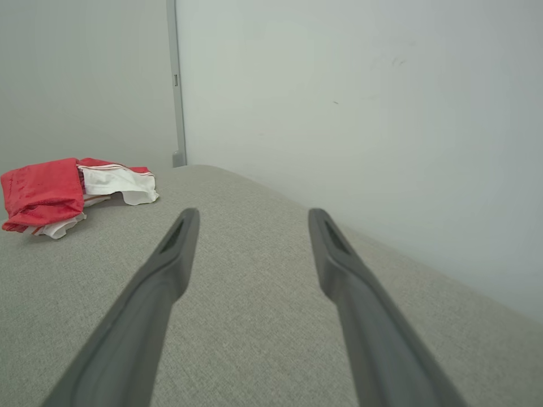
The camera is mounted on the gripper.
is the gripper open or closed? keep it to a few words it's open
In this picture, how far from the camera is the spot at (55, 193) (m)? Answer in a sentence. From the viewpoint of this photo, the spot at (55, 193) is 0.375 m away.
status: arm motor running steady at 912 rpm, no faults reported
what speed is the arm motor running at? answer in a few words 912 rpm
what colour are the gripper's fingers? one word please grey
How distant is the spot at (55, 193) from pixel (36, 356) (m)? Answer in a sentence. In the real scene, pixel (36, 356) and the spot at (55, 193) are separated by 0.235 m, point to point.
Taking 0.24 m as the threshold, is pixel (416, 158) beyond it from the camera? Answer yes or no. Yes
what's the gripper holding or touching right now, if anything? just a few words nothing at all
